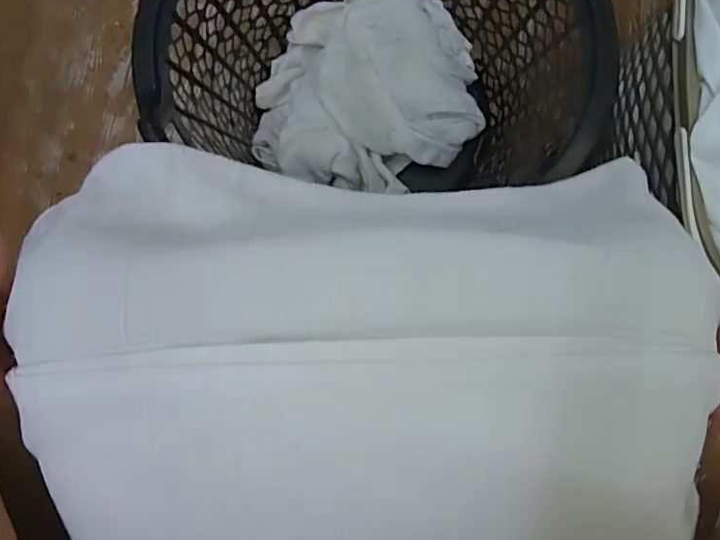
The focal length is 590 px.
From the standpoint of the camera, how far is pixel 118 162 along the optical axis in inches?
17.70

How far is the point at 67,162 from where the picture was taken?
0.893 meters

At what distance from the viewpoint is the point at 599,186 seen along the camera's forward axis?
0.456m

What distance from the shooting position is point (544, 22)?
618 millimetres

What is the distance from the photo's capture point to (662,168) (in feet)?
1.855

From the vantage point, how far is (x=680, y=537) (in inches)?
13.94

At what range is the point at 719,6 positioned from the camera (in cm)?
45.2
